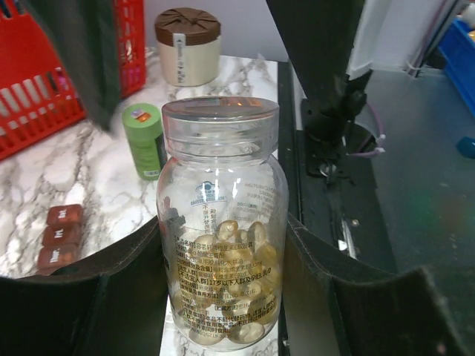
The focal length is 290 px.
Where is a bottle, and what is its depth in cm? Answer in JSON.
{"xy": [223, 190], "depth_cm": 9.2}
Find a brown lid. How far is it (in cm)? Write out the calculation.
Location: (200, 26)
Opposite edges: (155, 27), (220, 25)
Size in pixels = √((220 - 155)² + (27 - 25)²) = 65 px
Real size ≈ 11.8 cm
Depth = focal length × real size / size in pixels = 290 × 11.8 / 65 = 52.6 cm
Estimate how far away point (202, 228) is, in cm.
9.4
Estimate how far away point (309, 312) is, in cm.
8.1
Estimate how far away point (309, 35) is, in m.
0.118
